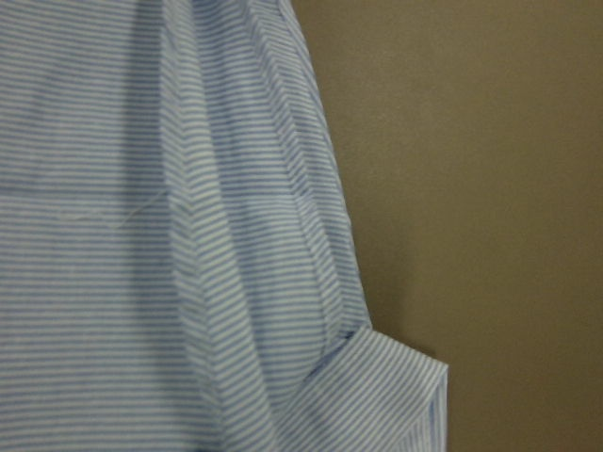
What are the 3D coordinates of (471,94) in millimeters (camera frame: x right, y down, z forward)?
(85, -65, 218)

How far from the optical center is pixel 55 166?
0.16 m

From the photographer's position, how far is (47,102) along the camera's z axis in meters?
0.17

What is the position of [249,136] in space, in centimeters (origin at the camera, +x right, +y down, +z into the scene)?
(-2.2, -3.7, 18.2)

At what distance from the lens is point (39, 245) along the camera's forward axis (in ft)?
0.51

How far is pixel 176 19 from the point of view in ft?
0.59

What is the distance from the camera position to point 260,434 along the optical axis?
157 millimetres

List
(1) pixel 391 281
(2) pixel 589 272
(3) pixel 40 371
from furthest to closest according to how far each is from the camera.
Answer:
1. (2) pixel 589 272
2. (1) pixel 391 281
3. (3) pixel 40 371

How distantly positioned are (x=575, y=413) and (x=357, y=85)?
0.19 m

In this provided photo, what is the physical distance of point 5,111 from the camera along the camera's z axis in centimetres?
16.1

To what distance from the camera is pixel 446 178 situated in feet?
0.68

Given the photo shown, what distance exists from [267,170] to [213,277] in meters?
0.05

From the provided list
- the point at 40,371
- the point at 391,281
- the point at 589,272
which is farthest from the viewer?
the point at 589,272

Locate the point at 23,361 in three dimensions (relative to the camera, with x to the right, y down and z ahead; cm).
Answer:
(-9.6, 4.7, 14.9)

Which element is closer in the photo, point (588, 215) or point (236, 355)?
point (236, 355)

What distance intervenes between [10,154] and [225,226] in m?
0.08

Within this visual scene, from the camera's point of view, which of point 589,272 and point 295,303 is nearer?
point 295,303

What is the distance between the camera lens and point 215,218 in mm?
169

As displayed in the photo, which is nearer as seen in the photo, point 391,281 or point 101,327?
point 101,327

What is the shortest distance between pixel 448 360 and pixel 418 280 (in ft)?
0.12

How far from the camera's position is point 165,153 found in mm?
171

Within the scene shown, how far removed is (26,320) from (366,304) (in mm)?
129
